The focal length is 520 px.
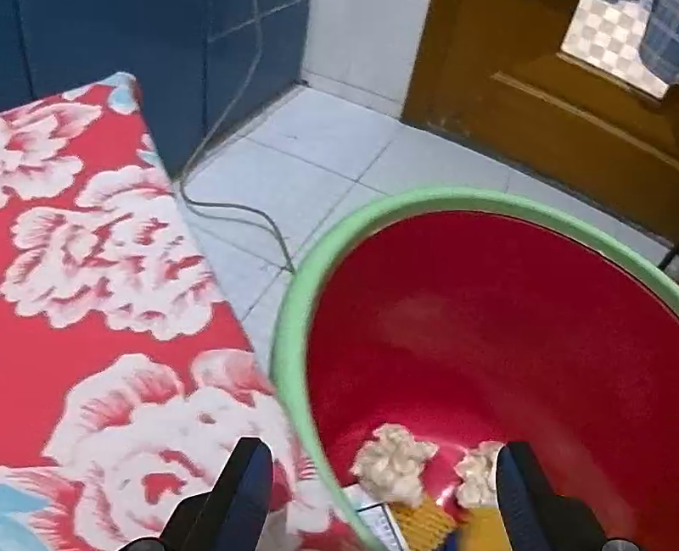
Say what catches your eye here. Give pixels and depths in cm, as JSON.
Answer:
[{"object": "red floral tablecloth", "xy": [104, 279], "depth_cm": 20.8}]

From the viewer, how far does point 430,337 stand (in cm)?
36.7

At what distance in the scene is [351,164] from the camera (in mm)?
1165

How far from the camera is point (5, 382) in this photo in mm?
170

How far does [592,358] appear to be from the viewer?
329 mm

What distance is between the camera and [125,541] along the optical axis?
140 mm

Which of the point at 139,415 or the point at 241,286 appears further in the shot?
the point at 241,286

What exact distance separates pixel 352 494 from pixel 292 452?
0.789ft

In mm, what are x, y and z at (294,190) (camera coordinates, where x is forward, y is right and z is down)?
(1086, -96, -178)

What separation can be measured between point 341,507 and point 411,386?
0.254m

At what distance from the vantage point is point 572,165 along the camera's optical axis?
3.767ft

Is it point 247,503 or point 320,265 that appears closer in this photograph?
point 247,503

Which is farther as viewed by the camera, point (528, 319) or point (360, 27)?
point (360, 27)

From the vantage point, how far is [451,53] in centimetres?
110.8

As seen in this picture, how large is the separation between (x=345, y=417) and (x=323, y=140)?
917 mm

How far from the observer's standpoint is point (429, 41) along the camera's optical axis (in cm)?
111.1

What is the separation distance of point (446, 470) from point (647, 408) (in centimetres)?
18.8

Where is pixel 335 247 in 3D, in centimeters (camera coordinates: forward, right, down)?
(24.3, -0.2, -1.3)
